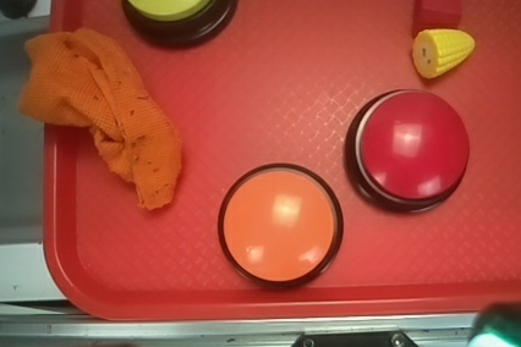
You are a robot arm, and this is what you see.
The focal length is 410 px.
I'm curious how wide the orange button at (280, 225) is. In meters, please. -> Close to 0.079 m.
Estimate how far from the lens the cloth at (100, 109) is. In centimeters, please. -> It's 23.3 cm away.
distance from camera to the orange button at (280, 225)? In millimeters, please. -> Roughly 254 mm from the viewpoint.
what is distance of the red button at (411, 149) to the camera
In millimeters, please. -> I'd say 257 mm.
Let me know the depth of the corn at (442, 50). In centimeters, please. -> The corn at (442, 50) sits about 26.3 cm away.
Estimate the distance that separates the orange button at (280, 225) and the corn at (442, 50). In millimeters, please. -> That's roughly 157 mm.
